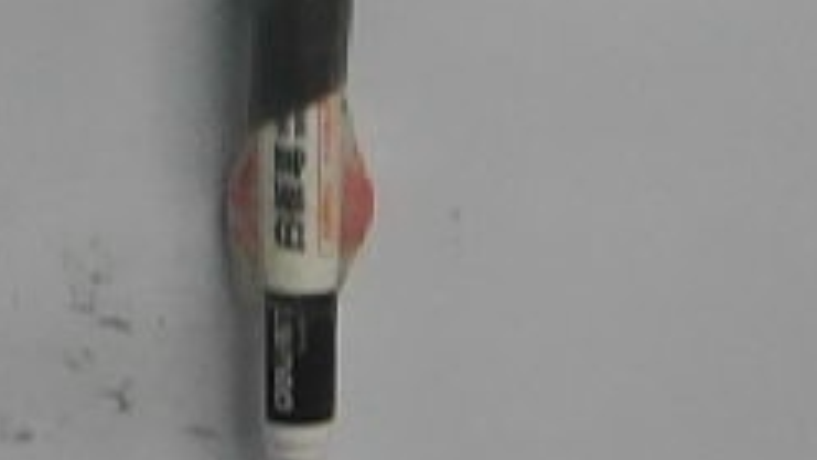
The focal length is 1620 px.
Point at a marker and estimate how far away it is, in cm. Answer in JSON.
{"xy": [312, 210], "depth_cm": 31.1}
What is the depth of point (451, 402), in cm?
34.8
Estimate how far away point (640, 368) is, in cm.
34.6
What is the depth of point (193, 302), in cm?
34.3
